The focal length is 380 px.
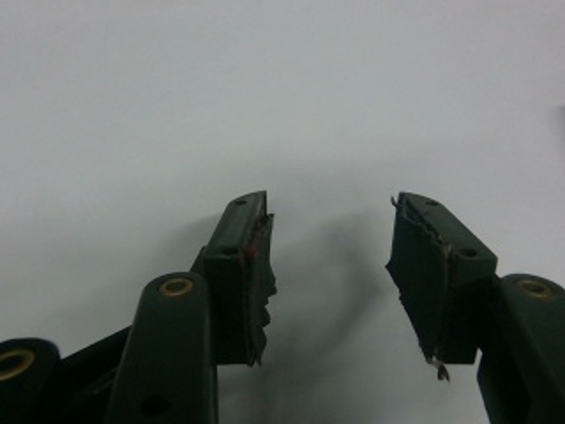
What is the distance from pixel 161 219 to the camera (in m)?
0.122

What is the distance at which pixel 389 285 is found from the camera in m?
0.118

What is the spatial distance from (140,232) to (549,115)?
15.9 centimetres

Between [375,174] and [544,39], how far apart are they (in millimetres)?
114

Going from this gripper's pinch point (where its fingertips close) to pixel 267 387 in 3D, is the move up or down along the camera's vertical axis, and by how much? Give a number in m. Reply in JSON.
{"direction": "down", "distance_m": 0.045}

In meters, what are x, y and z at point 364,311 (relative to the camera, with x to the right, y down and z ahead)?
(0.024, 0.029, 0.112)

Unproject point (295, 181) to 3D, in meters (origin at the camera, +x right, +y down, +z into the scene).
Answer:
(0.005, -0.010, 0.130)

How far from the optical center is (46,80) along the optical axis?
0.147m

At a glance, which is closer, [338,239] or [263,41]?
[338,239]

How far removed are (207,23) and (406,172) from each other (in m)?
0.106

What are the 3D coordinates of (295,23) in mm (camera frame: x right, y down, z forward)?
(6, -82, 167)

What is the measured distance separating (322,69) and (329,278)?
0.284 ft

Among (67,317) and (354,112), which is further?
(354,112)

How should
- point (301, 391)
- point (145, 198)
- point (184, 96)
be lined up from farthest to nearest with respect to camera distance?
point (184, 96), point (145, 198), point (301, 391)

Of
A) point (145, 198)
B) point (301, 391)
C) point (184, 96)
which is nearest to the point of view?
point (301, 391)

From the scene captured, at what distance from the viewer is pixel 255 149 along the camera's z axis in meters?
0.135

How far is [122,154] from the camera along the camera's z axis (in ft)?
0.438

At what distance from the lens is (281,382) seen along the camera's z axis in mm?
104

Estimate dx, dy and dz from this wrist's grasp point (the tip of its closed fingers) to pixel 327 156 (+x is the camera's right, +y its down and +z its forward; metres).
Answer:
(0.002, -0.022, 0.024)

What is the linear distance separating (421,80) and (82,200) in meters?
0.134

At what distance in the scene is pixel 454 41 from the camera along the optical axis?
165 millimetres

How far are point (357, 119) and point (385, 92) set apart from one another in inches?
0.75

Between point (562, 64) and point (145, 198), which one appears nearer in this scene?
point (145, 198)

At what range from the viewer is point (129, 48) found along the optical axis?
6.29 inches

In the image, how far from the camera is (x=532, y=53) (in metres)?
0.163

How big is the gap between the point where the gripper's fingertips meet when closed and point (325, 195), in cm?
1.9

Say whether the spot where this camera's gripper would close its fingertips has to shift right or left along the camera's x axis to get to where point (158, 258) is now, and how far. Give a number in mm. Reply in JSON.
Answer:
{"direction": "left", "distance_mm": 51}
